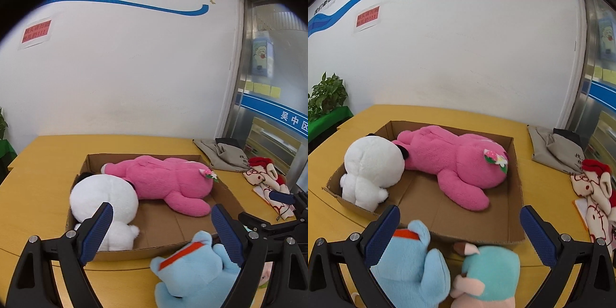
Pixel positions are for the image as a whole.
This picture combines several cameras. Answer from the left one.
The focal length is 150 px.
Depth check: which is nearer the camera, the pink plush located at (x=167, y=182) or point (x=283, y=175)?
The pink plush located at (x=167, y=182) is nearer.
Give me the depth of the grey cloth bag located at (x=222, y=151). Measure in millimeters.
Close to 742 millimeters.
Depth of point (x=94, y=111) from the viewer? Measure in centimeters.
Its depth is about 81.2 centimeters.
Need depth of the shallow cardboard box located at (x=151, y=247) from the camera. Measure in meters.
Its depth is about 0.223 meters.
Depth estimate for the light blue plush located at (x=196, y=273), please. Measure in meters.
Estimated at 0.169 meters.
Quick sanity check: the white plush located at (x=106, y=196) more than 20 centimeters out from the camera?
Yes.
